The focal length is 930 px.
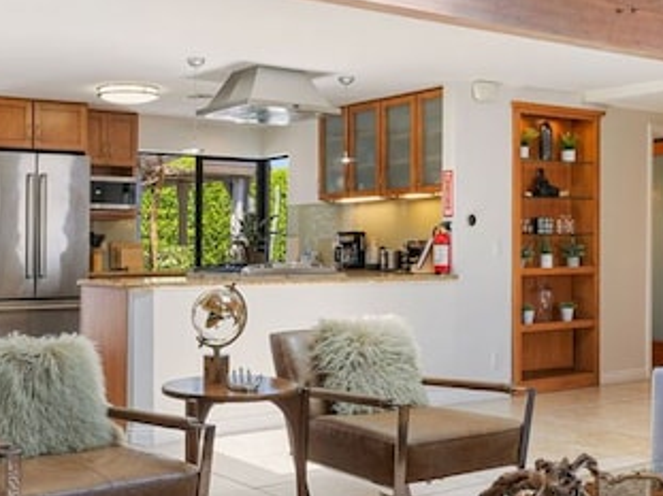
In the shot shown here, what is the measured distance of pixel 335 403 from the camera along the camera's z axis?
3.86 m

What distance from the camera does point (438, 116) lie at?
7198mm

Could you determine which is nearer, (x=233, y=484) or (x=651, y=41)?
(x=233, y=484)

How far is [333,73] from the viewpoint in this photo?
6505 millimetres

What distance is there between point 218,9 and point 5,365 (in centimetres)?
231

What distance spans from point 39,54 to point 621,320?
5180 mm

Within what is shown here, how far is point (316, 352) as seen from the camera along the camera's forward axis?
3.94 metres

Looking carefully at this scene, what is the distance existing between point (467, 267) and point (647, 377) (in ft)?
7.27

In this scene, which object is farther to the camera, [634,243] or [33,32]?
[634,243]

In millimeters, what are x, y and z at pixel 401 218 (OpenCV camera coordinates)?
(584, -256, 8125)

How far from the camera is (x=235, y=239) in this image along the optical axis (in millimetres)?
8967

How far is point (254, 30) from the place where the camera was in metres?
5.08

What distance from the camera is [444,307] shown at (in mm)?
6806

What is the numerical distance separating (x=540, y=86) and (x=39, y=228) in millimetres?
4001

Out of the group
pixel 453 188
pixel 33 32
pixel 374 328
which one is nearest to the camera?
pixel 374 328

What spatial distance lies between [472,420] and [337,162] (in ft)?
15.1

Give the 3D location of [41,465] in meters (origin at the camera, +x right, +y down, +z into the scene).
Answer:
(-0.92, 0.69, 2.84)

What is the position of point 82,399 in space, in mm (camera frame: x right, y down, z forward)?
(-862, 526, 3126)

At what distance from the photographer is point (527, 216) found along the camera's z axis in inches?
302

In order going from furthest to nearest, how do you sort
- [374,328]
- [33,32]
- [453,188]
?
[453,188] > [33,32] > [374,328]

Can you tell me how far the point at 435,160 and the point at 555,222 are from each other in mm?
1197

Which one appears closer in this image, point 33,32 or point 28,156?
point 33,32

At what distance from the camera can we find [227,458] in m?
4.92
